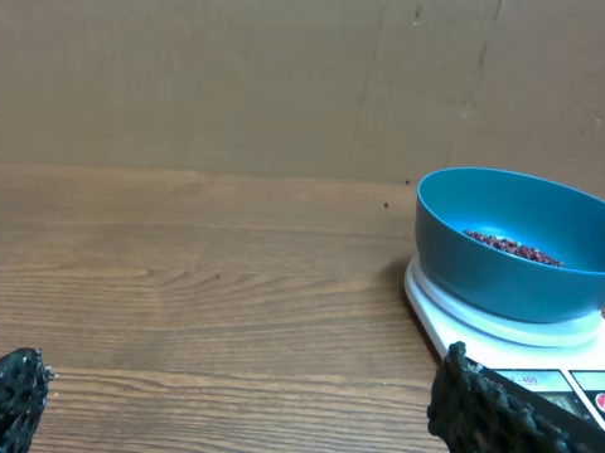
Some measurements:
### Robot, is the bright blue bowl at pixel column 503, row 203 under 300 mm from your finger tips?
no

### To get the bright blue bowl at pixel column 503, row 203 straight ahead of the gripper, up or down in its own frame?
down

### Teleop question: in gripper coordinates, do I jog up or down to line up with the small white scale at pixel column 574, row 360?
down

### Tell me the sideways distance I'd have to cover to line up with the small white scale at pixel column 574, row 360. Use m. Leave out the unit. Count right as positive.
+0.239

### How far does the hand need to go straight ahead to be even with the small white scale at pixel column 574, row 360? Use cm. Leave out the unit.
15.2

